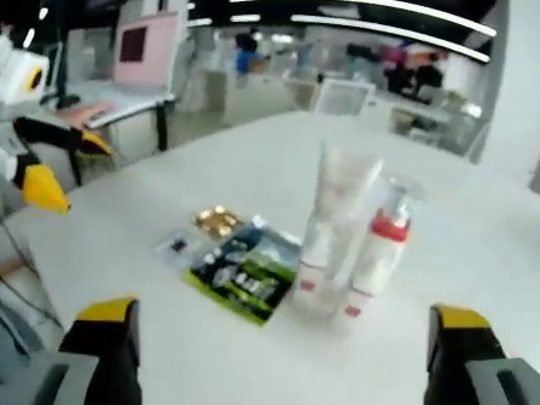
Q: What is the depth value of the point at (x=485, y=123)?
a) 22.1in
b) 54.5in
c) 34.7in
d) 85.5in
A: b
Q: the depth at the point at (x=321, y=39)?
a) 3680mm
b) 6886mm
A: a
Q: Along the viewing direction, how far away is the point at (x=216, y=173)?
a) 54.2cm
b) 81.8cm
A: a
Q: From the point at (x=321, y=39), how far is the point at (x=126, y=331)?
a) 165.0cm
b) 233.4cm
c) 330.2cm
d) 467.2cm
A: d
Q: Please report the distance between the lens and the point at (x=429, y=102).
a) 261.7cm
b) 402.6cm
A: a
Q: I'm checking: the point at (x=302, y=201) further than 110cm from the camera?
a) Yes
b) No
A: b
